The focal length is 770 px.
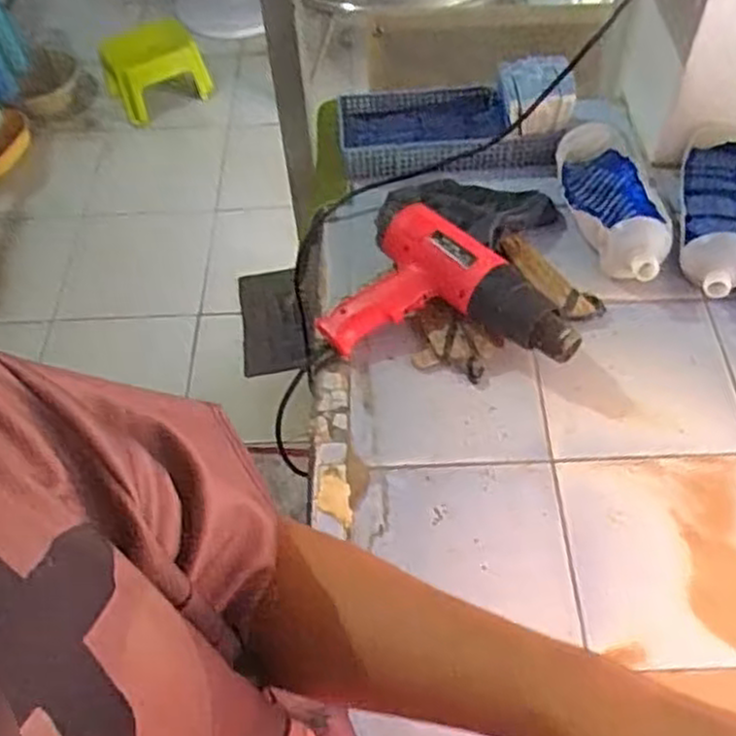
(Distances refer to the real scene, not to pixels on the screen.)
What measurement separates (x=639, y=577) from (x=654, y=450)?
13.6 centimetres

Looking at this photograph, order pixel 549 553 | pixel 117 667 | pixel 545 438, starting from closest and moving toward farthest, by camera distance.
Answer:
pixel 117 667 < pixel 549 553 < pixel 545 438

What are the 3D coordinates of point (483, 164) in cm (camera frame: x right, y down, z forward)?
(14.7, -26.0, 97.9)

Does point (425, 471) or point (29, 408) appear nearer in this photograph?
point (29, 408)

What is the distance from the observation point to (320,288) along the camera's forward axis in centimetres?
88.4

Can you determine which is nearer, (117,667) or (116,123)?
(117,667)

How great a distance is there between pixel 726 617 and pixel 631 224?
1.362 ft

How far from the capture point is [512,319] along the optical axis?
794 millimetres

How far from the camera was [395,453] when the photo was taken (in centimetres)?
76.6

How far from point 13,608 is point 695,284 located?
0.797 m

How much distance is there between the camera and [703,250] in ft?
2.730

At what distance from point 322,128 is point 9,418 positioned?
2.881 feet

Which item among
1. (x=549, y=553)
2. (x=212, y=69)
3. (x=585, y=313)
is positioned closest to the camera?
(x=549, y=553)

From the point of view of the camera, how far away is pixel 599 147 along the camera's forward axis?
38.46 inches

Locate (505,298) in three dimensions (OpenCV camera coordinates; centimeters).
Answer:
(14.1, -7.1, 78.9)

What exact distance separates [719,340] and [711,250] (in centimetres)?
9.9

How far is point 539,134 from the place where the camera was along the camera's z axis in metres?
0.961

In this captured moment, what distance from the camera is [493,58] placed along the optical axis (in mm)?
1260

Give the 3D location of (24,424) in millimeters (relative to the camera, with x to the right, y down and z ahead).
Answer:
(-119, 20, 265)

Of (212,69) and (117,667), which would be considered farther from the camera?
(212,69)

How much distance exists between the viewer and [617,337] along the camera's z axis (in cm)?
84.2

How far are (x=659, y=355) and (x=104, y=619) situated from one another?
69.8 centimetres

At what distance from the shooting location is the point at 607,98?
110.1cm
